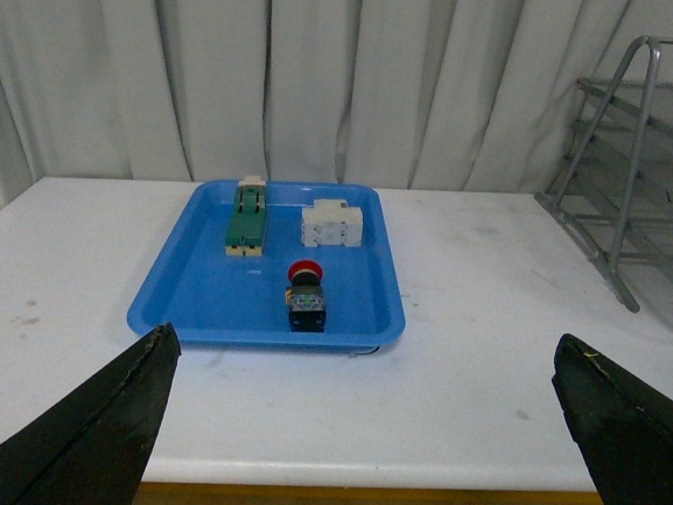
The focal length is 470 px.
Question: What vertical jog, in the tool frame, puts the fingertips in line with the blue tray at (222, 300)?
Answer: Down: 24.5 cm

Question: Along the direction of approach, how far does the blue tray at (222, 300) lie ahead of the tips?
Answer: About 32.1 cm

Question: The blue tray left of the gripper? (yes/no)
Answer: Yes

